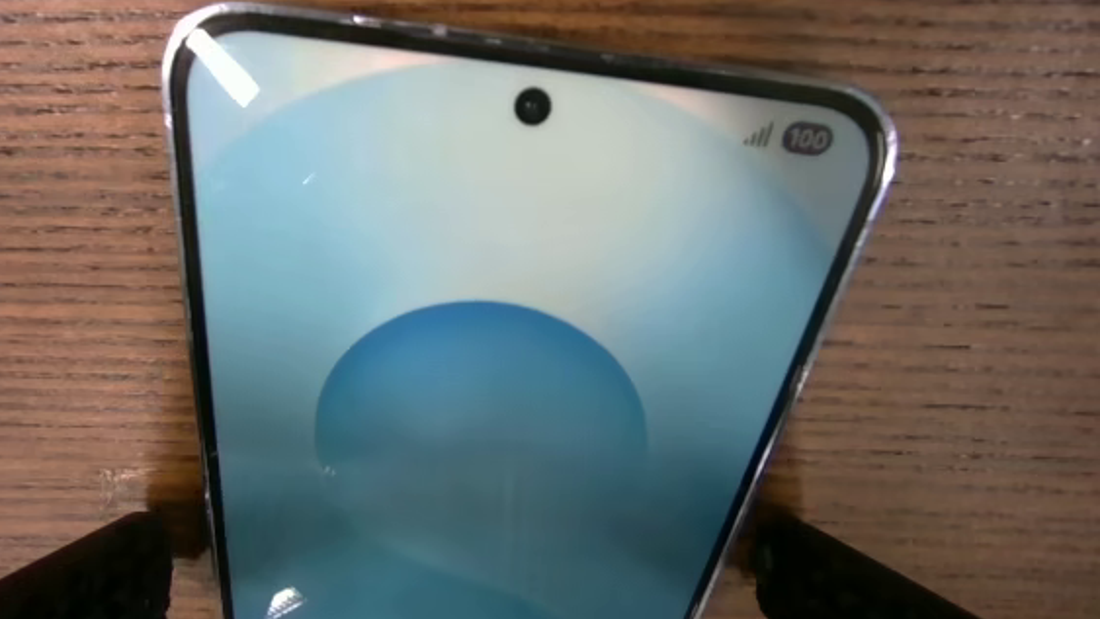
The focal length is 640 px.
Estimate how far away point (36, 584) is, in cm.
6.9
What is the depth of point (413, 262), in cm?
6.9
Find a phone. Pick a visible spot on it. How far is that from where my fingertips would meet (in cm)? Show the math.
Where the fingertips would meet: at (469, 552), depth ≈ 9.5 cm
Phone: at (524, 231), depth ≈ 6.9 cm
Forward = object depth − fingertip depth = 6.9 − 9.5 = -2.6 cm
Right of the fingertips ≈ 0.6 cm
Down from the fingertips ≈ -4.4 cm
Straight-line distance = √(forward² + right² + down²) = √((-2.6)² + 0.6² + (-4.4)²) = 5.1 cm
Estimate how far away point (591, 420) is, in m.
0.079
